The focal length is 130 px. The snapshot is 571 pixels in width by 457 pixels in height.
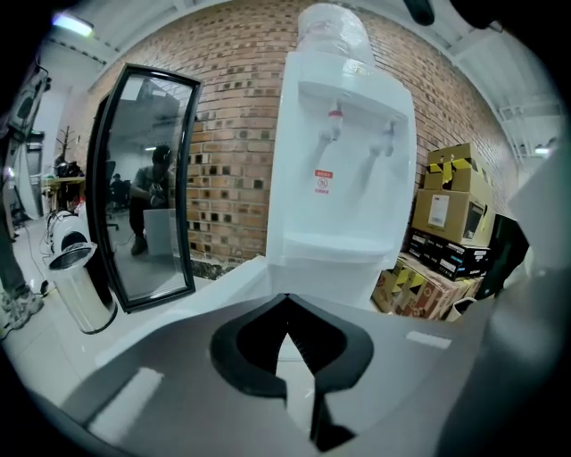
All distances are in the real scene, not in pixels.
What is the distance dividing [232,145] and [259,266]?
0.603m

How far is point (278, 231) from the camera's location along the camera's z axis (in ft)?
0.763

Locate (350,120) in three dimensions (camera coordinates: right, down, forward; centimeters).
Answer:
(13.2, -21.2, 20.9)

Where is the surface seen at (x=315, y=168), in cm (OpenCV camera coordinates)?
(5.8, -11.0, 23.4)

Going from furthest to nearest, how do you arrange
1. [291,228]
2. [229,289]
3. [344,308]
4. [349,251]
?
[291,228] → [349,251] → [229,289] → [344,308]

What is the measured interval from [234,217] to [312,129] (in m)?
0.550

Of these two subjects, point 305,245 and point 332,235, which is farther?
point 332,235

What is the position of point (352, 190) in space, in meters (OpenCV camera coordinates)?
(0.137, -0.073, 0.244)

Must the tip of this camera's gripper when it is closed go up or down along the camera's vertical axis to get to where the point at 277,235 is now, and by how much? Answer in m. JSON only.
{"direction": "up", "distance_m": 0.040}

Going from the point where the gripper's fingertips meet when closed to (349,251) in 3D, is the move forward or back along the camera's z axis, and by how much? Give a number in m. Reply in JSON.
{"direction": "forward", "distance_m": 0.103}

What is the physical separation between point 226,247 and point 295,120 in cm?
67.1

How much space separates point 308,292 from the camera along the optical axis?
0.287 metres

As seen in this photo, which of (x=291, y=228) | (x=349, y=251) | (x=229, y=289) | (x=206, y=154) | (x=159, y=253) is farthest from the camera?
(x=206, y=154)

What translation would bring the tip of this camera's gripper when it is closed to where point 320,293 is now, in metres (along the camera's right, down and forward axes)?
(0.079, 0.101, 0.181)

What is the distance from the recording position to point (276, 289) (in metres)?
0.285

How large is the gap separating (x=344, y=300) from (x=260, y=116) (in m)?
0.800

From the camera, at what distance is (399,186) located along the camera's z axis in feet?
0.746

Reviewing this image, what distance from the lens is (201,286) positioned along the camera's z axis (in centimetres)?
65.3

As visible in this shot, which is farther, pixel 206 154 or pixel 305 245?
pixel 206 154

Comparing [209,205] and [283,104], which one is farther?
[209,205]

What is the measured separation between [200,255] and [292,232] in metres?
0.706

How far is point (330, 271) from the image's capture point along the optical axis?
0.279 metres

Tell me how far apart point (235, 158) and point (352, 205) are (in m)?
0.573

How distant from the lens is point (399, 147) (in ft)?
0.693

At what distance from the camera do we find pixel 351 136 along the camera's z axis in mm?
218

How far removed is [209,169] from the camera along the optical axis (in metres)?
0.598

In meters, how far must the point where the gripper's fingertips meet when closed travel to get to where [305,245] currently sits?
0.119
